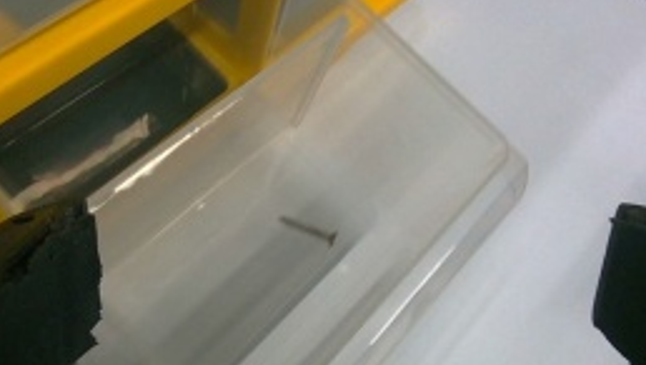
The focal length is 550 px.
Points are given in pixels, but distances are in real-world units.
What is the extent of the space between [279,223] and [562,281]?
14.5cm

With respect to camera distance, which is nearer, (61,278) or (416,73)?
(61,278)

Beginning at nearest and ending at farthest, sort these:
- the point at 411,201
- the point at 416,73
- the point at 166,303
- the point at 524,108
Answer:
the point at 416,73
the point at 166,303
the point at 411,201
the point at 524,108

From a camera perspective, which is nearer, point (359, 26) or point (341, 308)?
point (359, 26)

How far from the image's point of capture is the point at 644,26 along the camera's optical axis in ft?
1.20

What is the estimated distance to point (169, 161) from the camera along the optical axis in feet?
0.49

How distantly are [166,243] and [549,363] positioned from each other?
18.4 centimetres

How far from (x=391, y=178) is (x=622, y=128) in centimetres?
15.2

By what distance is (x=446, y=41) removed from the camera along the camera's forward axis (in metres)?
0.32

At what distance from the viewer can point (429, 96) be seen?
0.17 meters

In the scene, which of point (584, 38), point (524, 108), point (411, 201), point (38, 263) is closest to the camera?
point (38, 263)

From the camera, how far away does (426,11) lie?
0.33 m

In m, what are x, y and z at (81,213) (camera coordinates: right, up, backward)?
(-0.038, -0.005, -0.084)

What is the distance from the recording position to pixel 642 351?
83 mm

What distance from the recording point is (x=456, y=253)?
151mm

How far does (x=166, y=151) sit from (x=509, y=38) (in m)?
0.26

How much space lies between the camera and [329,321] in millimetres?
235

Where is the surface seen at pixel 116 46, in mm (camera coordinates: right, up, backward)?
(-53, 35, -137)

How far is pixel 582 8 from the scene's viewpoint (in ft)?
1.18

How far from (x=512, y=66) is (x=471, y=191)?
0.627 feet

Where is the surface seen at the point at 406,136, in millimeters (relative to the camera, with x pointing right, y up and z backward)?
(29, 16, -193)

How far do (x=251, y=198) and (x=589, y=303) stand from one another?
17.6 cm

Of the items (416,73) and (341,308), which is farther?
(341,308)
